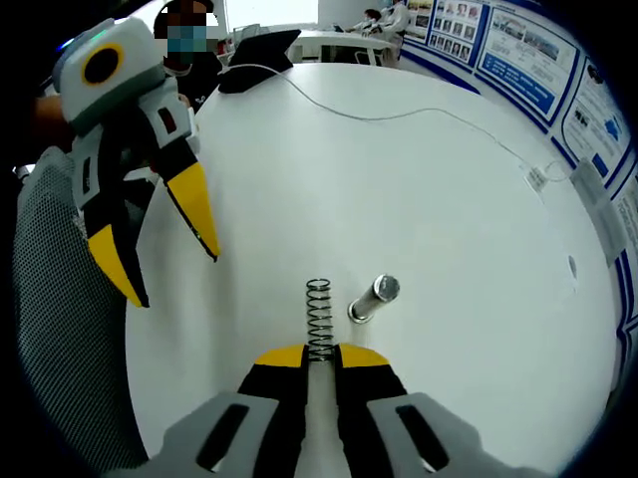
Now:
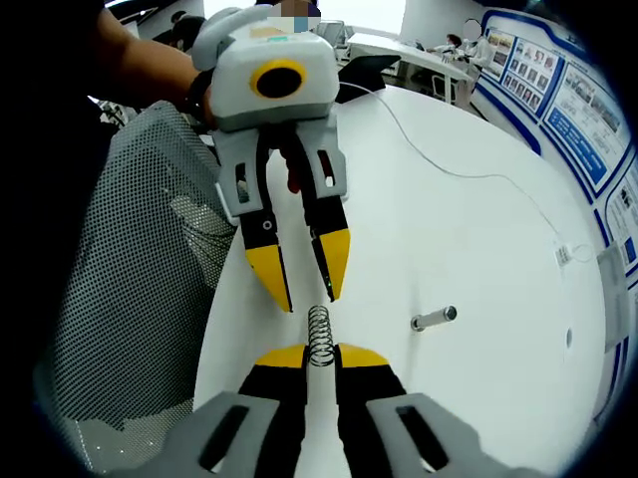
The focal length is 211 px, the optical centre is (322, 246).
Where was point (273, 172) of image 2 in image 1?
hidden
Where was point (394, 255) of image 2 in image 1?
[302, 226]
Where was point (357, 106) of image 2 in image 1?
[258, 89]
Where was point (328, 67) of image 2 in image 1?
moved
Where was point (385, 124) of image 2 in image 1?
[287, 96]
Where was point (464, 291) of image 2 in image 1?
[420, 246]
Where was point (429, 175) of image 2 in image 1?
[341, 127]
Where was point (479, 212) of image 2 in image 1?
[417, 150]
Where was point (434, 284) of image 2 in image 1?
[370, 248]
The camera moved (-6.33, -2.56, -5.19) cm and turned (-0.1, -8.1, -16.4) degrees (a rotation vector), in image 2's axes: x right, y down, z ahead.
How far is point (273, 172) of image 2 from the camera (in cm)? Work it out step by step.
In image 1: hidden, so can't triangulate
Depth ≈ 26.4 cm
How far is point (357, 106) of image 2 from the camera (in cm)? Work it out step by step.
In image 1: (258, 89)
Lens distortion: too large to triangulate
Depth ≈ 37.5 cm
